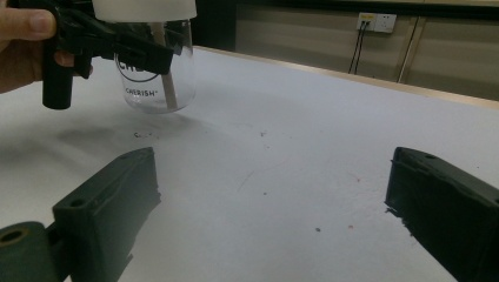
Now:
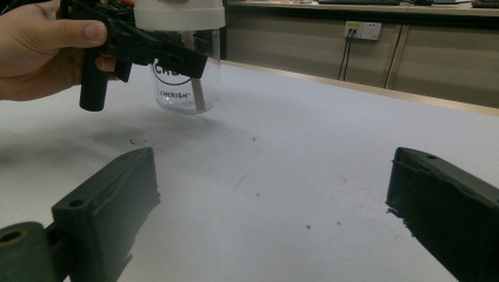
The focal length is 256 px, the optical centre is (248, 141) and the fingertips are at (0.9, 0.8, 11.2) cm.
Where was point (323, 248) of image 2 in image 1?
[333, 253]
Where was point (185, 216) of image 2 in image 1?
[187, 216]
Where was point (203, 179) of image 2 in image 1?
[207, 176]
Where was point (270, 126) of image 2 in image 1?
[278, 121]
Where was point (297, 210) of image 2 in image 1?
[306, 211]
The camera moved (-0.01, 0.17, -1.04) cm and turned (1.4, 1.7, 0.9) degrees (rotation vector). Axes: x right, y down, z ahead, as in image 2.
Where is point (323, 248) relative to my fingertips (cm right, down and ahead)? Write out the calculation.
Match in image 1: (333, 253)
Lens distortion: small
Corrected for the turn = (333, 253) rotated by (-1.4, -1.7, -0.9) degrees = (327, 258)
Parallax in y = 258 - 248 = 10 px
Pixels from centre = 258 - 141 = 117 px
Depth = (focal length * move down - pixels from centre * move ahead) / parallax = (256 * 0.17 - 117 * (-1.04)) / 10 = (43.52 - (-121.68)) / 10 = 165.2 / 10 = 16.5 cm
Right of the camera = (x - centre x) * depth / focal length = (323 - 248) * 16.5 / 256 = 4.8 cm
Down from the camera = (y - centre y) * depth / focal length = (248 - 141) * 16.5 / 256 = 6.9 cm
From the fingertips = (right, down, depth) - fingertips = (4.8, 6.9, 16.5) - (0.9, 0.8, 11.2) = (3.9, 6.1, 5.3) cm
Between the fingers? no
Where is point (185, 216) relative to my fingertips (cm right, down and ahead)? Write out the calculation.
Match in image 1: (187, 216)
Lens distortion: small
Corrected for the turn = (187, 216) rotated by (-1.4, -1.7, -0.9) degrees = (180, 224)
Parallax in y = 224 - 216 = 8 px, too small to triangulate
Depth: about 18.4 cm
Right of the camera = (x - centre x) * depth / focal length = (185 - 248) * 18.4 / 256 = -4.5 cm
Down from the camera = (y - centre y) * depth / focal length = (216 - 141) * 18.4 / 256 = 5.4 cm
From the fingertips = (right, down, depth) - fingertips = (-4.5, 5.4, 18.4) - (0.9, 0.8, 11.2) = (-5.4, 4.6, 7.2) cm
Between the fingers? no
